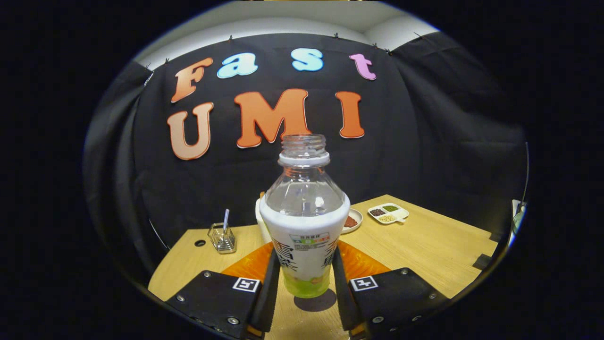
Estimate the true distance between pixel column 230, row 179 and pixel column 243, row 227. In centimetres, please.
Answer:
24.6 centimetres
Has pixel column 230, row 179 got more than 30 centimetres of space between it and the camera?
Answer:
Yes
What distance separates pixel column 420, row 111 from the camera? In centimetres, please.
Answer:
83.6 centimetres
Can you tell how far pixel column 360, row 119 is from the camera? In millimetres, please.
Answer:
750 millimetres
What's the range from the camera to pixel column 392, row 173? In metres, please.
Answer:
0.856 metres
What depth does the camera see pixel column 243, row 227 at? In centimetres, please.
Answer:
57.2 centimetres
